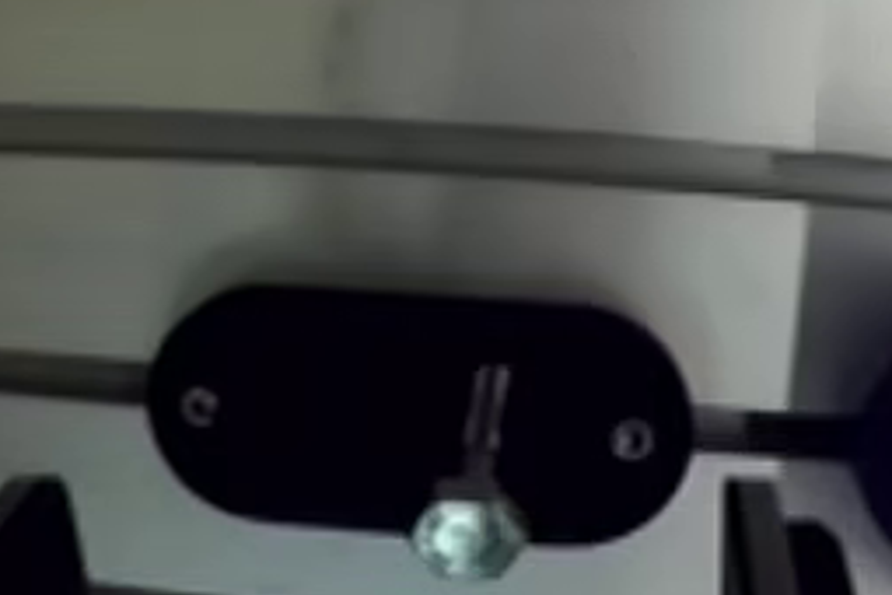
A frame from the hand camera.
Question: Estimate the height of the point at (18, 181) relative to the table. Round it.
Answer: 0 cm

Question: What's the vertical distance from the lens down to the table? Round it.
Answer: 24 cm

